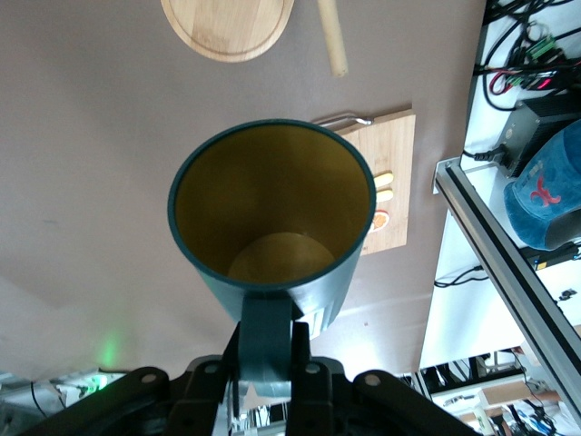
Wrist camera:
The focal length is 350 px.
Of the surface at <208, 92> and the cup at <273, 219>, the camera is farther from the surface at <208, 92>.
For the surface at <365, 387> versus the surface at <380, 292>, closer to the camera is the surface at <365, 387>.
Relative to the camera, the surface at <287, 104> sits at a depth of 18.9 in.
The camera sees the surface at <545, 143> at a depth of 21.1 in.
When the surface at <469, 312> and the surface at <253, 173> are compared by camera distance, the farther is the surface at <469, 312>.
